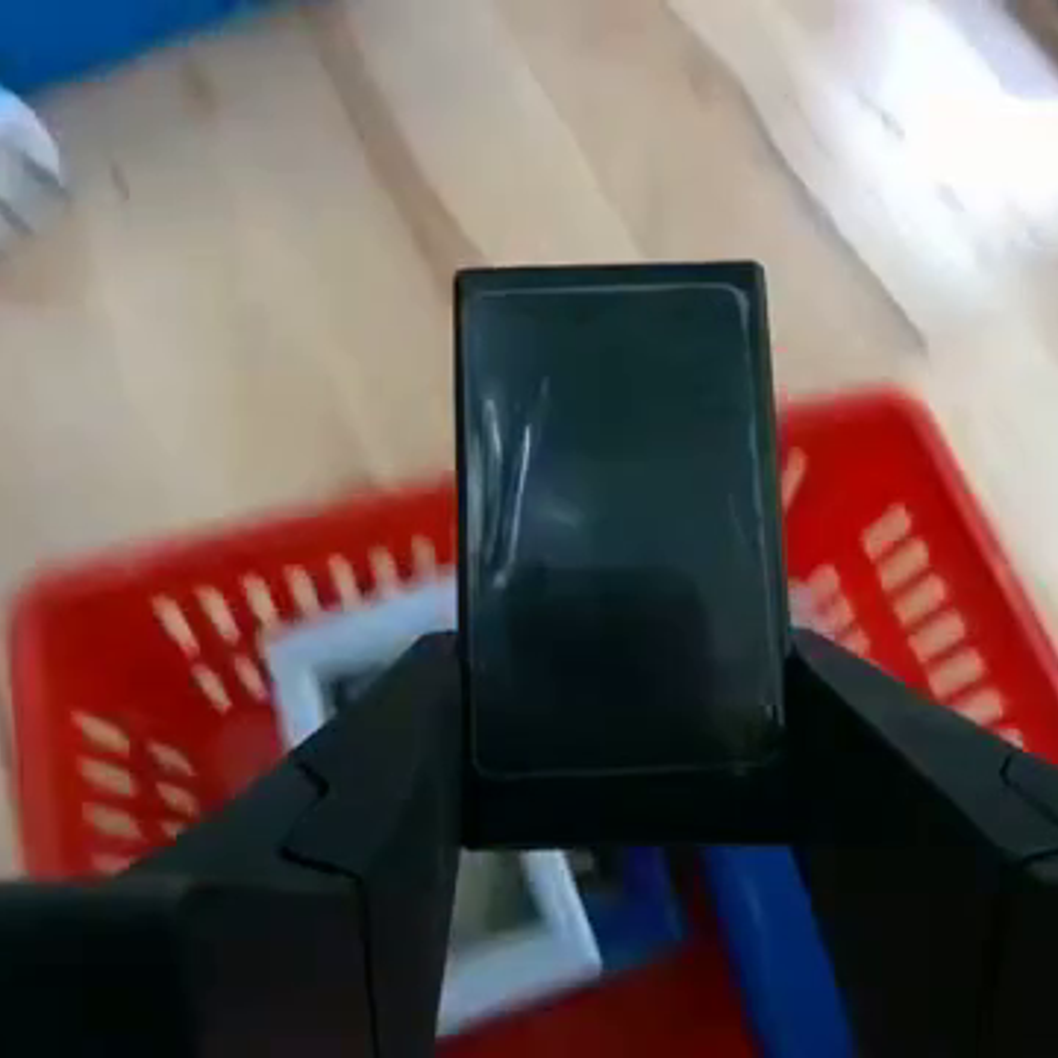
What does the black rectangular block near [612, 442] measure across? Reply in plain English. About 1.3in.
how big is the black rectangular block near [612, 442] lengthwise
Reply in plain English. I make the black rectangular block near [612, 442] about 2.1in.
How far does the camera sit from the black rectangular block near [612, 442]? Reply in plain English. Maybe 3.8in.
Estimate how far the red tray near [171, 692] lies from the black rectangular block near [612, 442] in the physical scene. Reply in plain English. The distance is about 4.2in.
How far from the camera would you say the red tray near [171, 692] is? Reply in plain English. Approximately 6.5in.
